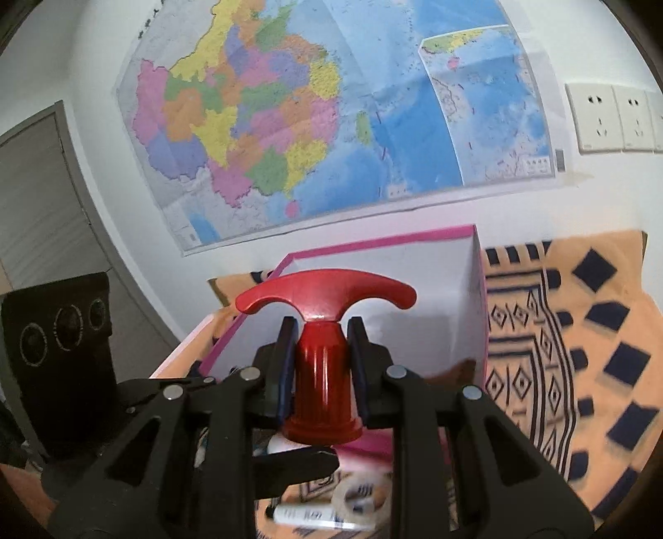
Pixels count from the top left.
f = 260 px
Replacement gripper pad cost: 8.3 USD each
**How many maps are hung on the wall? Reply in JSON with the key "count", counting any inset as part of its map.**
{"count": 1}

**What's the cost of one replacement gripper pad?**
8.3 USD

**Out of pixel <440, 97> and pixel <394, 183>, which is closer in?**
pixel <440, 97>

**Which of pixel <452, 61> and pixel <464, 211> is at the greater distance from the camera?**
pixel <464, 211>

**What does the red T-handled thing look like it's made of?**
Glossy red plastic, by the look of it

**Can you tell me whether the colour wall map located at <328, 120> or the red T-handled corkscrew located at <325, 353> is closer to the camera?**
the red T-handled corkscrew

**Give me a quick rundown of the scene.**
A black gripper is holding a shiny red tool with a T-shaped handle. Behind it are an open box with pink edges and an orange patterned cloth, with a marker and a roll of tape lower down. A colourful map and some power sockets are on the white wall, and there's a grey door on the left.

